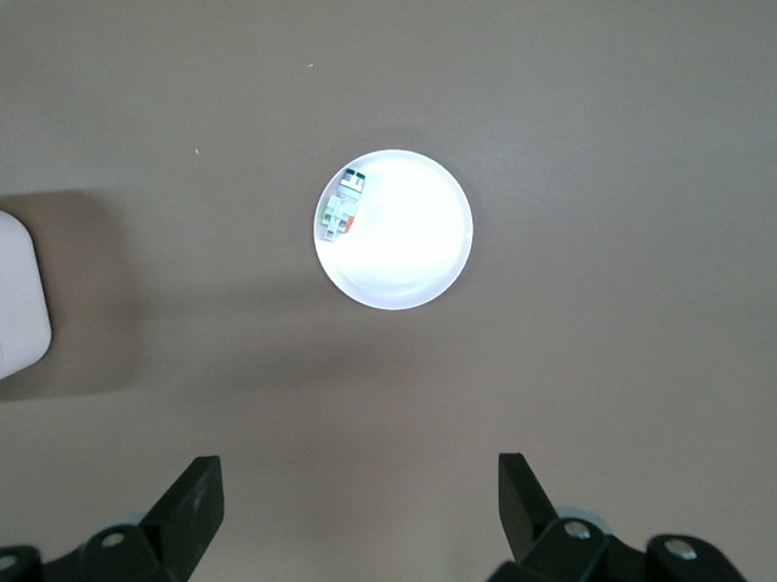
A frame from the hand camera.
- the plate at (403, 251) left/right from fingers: 1in right
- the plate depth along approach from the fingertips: 16in
